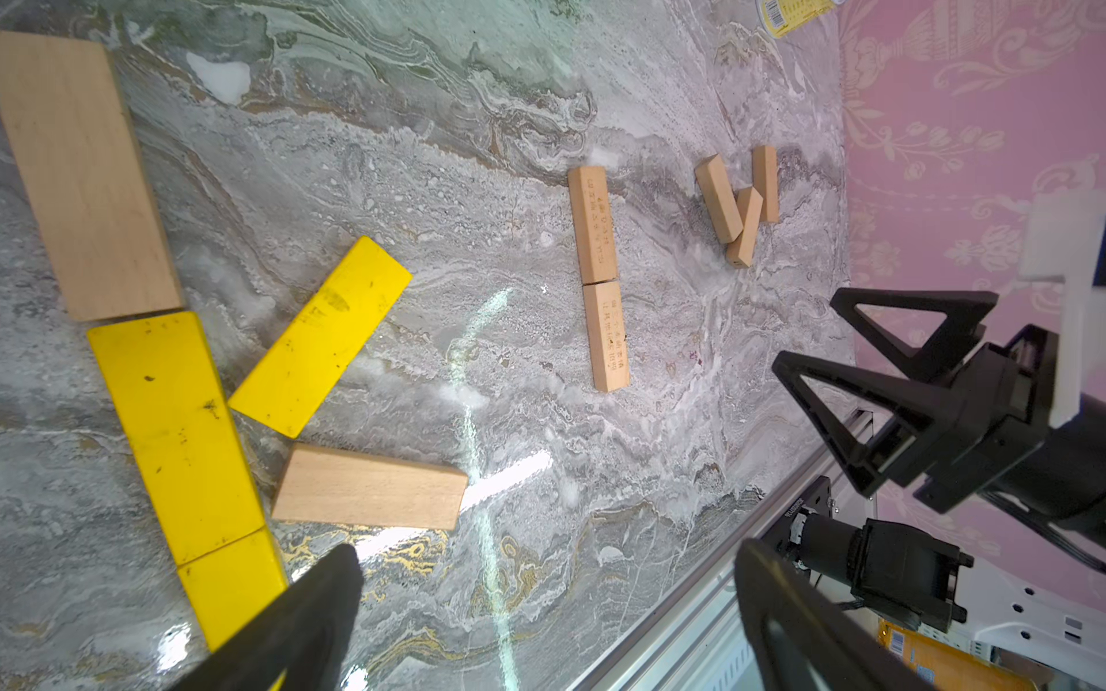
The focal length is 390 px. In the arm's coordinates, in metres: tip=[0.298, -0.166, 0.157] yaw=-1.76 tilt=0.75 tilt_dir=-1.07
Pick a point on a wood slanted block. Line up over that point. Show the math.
Wood slanted block: pixel (372, 488)
Spot straight below the gripper: (394, 434)
Error right in the picture ~ -0.014 m
Error up in the picture ~ -0.020 m
Picture right, in the arm's axes = (cos(yaw), sin(yaw)) = (cos(-1.76), sin(-1.76)) = (-0.188, -0.982)
Picture up, in the arm's axes = (-sin(yaw), cos(yaw)) = (0.982, -0.188)
Move = error right * picture right + error up * picture up = -0.014 * (-0.188, -0.982) + (-0.020) * (0.982, -0.188) = (-0.017, 0.018) m
Goal = tip + move = (0.298, -0.166) + (-0.017, 0.018) = (0.281, -0.148) m
Distance to move = sqrt((-0.017)**2 + 0.018**2) = 0.025 m
Already lined up (within 0.02 m)? 0.025 >= 0.02, so no
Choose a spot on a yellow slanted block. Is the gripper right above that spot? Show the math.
Yellow slanted block: pixel (321, 338)
Spot straight below the gripper: (394, 434)
Error right in the picture ~ -0.036 m
Error up in the picture ~ 0.049 m
Picture right, in the arm's axes = (cos(yaw), sin(yaw)) = (cos(-1.76), sin(-1.76)) = (-0.188, -0.982)
Picture up, in the arm's axes = (-sin(yaw), cos(yaw)) = (0.982, -0.188)
Move = error right * picture right + error up * picture up = -0.036 * (-0.188, -0.982) + 0.049 * (0.982, -0.188) = (0.055, 0.026) m
Goal = tip + move = (0.298, -0.166) + (0.055, 0.026) = (0.353, -0.140) m
Distance to move = sqrt(0.055**2 + 0.026**2) = 0.061 m
Lined up (within 0.02 m)? 0.061 >= 0.02, so no
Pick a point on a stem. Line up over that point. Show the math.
Stem: pixel (174, 431)
Spot straight below the gripper: (394, 434)
Error right in the picture ~ -0.086 m
Error up in the picture ~ 0.016 m
Picture right, in the arm's axes = (cos(yaw), sin(yaw)) = (cos(-1.76), sin(-1.76)) = (-0.188, -0.982)
Picture up, in the arm's axes = (-sin(yaw), cos(yaw)) = (0.982, -0.188)
Move = error right * picture right + error up * picture up = -0.086 * (-0.188, -0.982) + 0.016 * (0.982, -0.188) = (0.032, 0.081) m
Goal = tip + move = (0.298, -0.166) + (0.032, 0.081) = (0.330, -0.085) m
Distance to move = sqrt(0.032**2 + 0.081**2) = 0.087 m
Already lined up (within 0.02 m)? 0.087 >= 0.02, so no
